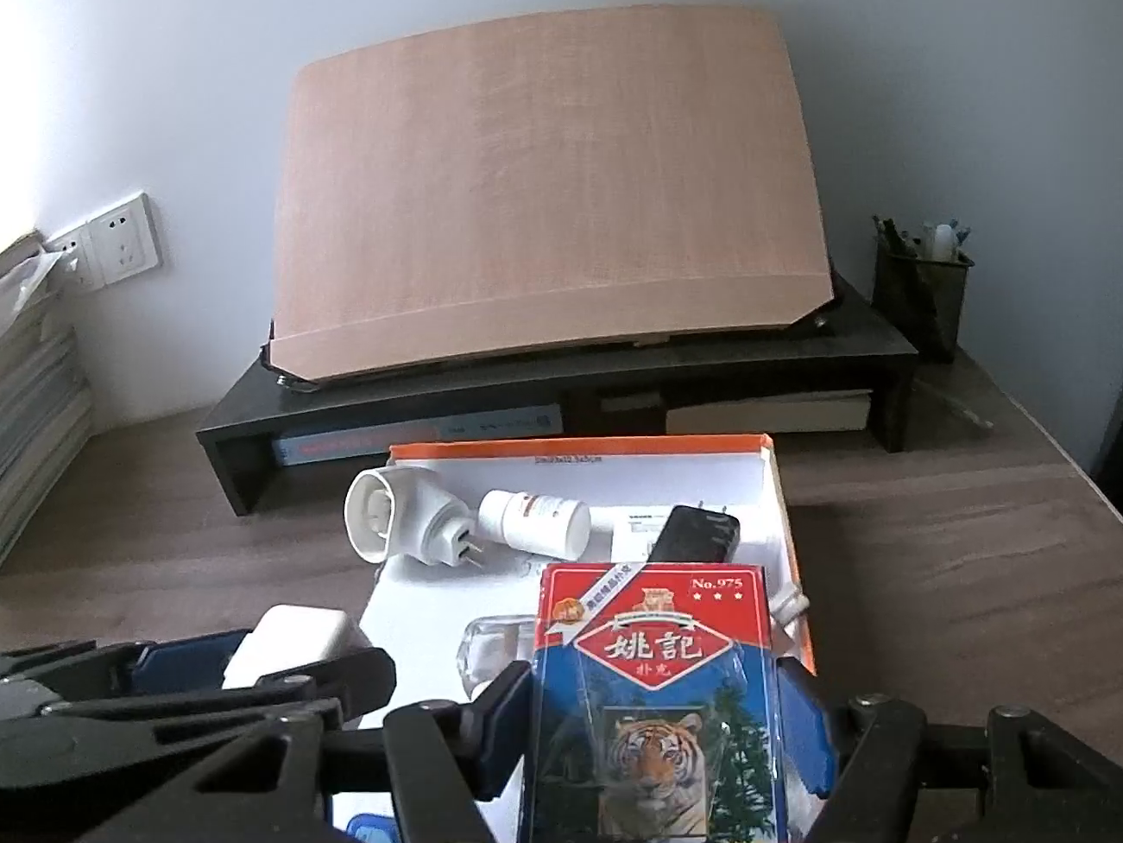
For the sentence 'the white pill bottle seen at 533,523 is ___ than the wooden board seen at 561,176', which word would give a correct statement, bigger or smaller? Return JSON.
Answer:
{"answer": "smaller"}
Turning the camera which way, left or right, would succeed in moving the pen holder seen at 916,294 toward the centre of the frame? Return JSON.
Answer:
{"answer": "right"}
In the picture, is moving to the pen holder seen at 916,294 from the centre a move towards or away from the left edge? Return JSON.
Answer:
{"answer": "away from"}
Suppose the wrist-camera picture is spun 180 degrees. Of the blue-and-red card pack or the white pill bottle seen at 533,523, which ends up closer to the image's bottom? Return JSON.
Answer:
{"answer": "the white pill bottle"}
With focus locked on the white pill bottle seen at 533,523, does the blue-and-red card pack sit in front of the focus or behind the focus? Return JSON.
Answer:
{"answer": "in front of the focus"}
